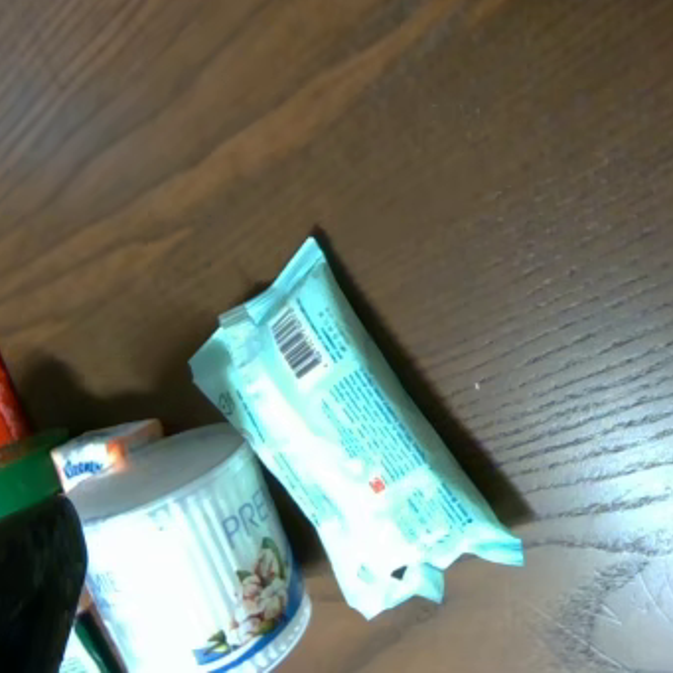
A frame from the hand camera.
### With 0.2 m more along my pointing direction, would I still be short of the barcode @ <302, 356>? Answer in JSON.
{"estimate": false}

### Could you work out how far sideways the hand needs to shift to line up with the barcode @ <302, 356>, in metres? Answer in JSON. Use signs: + is right.
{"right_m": -0.034}

